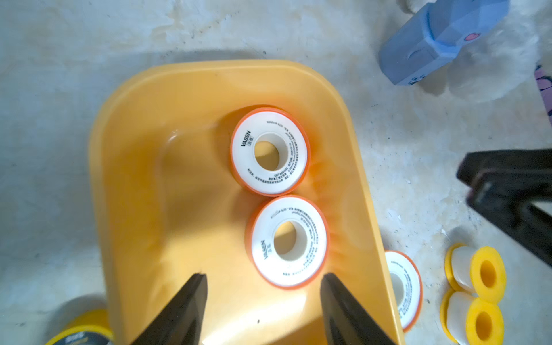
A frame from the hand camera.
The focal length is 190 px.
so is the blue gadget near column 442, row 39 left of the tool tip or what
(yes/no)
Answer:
no
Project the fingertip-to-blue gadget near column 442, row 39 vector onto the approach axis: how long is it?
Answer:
16.5 centimetres
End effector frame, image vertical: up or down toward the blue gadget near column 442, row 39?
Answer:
up
